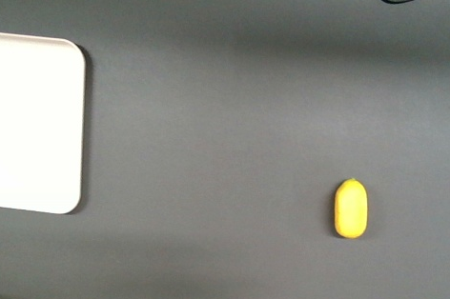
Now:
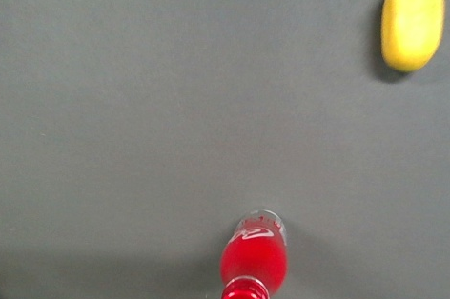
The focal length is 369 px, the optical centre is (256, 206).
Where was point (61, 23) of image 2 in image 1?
[133, 197]
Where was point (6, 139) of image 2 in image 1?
[94, 265]
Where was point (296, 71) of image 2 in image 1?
[281, 230]
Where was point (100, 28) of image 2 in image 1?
[158, 200]
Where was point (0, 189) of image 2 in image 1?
[88, 295]
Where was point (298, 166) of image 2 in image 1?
[282, 286]
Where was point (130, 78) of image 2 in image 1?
[176, 231]
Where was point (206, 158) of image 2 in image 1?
[223, 280]
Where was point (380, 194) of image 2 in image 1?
out of view
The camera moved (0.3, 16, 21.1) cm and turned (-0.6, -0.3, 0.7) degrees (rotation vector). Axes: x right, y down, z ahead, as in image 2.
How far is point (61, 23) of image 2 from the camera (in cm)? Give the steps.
Match in image 1: (133, 197)
Lens distortion: small
Without the rotation = (133, 197) rotated by (0.6, 0.3, -0.7) degrees = (135, 195)
Shift in y = 195 − 23 = 172 px
Pixels from centre = 195 − 206 = -11 px
Depth = (focal length × move down − pixels from centre × move ahead) / shift = (369 × 16 − (-11) × 21.1) / 172 = (5904 − (-232.1)) / 172 = 6136.1 / 172 = 35.7 cm
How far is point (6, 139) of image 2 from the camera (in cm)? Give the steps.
Match in image 1: (94, 265)
Lens distortion: small
Without the rotation = (94, 265) rotated by (0.6, 0.3, -0.7) degrees = (97, 263)
Shift in y = 263 − 139 = 124 px
Pixels from centre = 263 − 206 = 57 px
Depth = (focal length × move down − pixels from centre × move ahead) / shift = (369 × 16 − 57 × 21.1) / 124 = (5904 − 1202.7) / 124 = 4701.3 / 124 = 37.9 cm
